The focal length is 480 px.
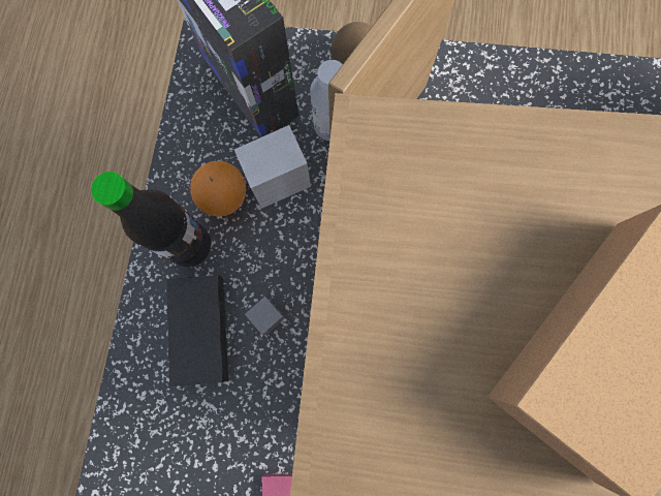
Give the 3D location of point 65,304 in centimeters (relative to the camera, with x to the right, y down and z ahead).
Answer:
(-83.7, 17.8, 146.1)

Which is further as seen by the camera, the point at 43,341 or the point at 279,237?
the point at 43,341

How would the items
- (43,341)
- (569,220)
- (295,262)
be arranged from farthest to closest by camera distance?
(43,341), (295,262), (569,220)

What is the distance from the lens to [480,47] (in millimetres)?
675

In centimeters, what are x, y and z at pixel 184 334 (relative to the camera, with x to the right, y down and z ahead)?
(-17.7, 10.4, 57.0)

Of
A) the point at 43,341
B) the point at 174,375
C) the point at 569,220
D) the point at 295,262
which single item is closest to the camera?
the point at 569,220

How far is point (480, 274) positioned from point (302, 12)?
1576 millimetres

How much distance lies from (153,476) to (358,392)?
1.268 ft

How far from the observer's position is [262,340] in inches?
23.53

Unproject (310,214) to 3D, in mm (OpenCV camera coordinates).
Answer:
(-27, -44, 630)

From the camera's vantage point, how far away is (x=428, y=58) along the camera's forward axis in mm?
560

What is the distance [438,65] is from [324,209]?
1.393ft

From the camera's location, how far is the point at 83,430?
1.384 meters

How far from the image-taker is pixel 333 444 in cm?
30.9

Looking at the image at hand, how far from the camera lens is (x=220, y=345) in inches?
22.31

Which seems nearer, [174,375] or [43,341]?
[174,375]

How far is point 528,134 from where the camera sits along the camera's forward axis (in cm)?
35.0

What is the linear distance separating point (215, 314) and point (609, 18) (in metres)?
1.694

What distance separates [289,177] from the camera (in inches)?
22.56

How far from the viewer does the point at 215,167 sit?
0.580 meters

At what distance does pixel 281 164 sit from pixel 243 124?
0.140 metres

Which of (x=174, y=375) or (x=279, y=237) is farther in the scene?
(x=279, y=237)

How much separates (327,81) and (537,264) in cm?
31.1
